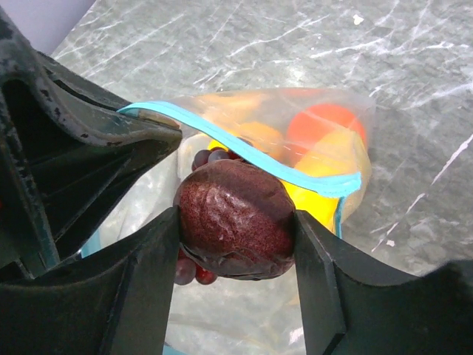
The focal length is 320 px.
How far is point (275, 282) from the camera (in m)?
0.354
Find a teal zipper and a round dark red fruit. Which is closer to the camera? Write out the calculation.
Teal zipper: pixel (316, 185), depth ≈ 16.0 cm
Round dark red fruit: pixel (233, 203), depth ≈ 13.5 cm
Depths: 13.5 < 16.0
Answer: round dark red fruit
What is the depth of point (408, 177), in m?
0.341
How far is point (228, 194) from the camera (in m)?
0.137
